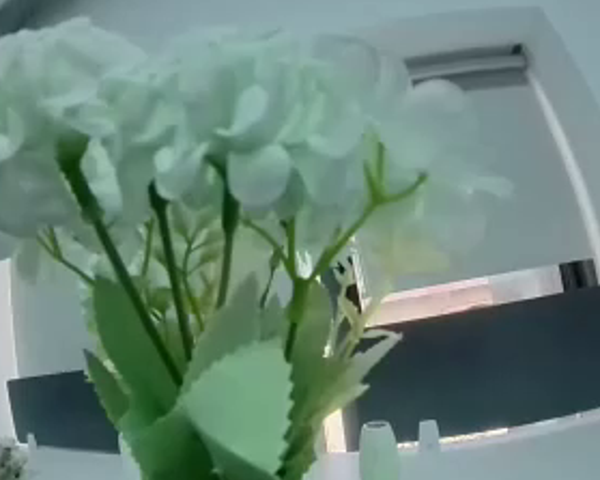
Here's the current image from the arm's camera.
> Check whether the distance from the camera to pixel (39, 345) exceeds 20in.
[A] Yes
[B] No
A
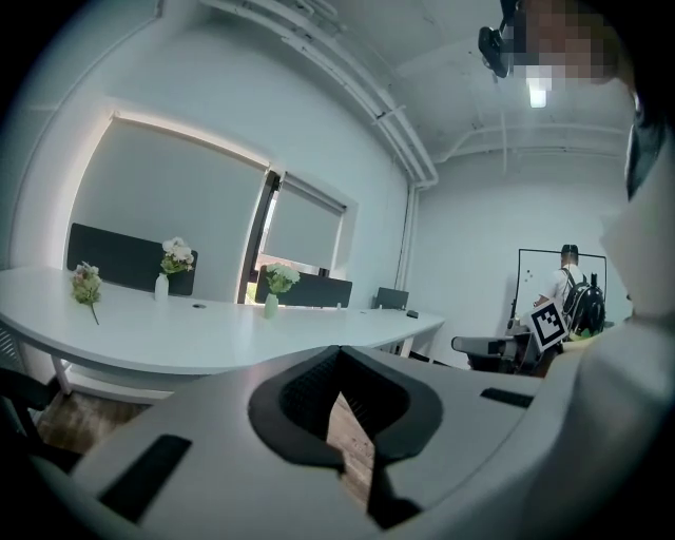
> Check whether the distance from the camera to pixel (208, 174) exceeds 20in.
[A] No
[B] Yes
B
